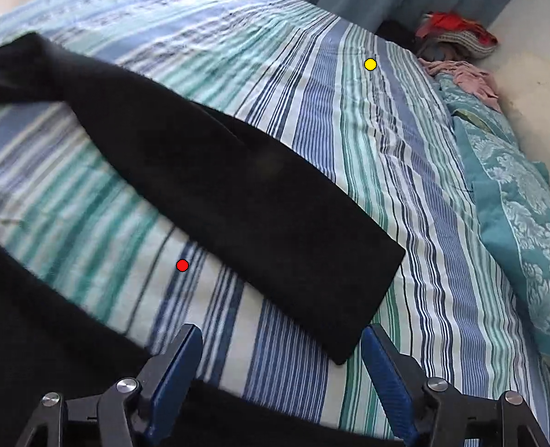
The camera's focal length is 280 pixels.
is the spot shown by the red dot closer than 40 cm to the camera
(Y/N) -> Y
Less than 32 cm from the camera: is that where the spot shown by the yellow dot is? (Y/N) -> N
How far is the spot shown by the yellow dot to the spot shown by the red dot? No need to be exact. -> 87 cm
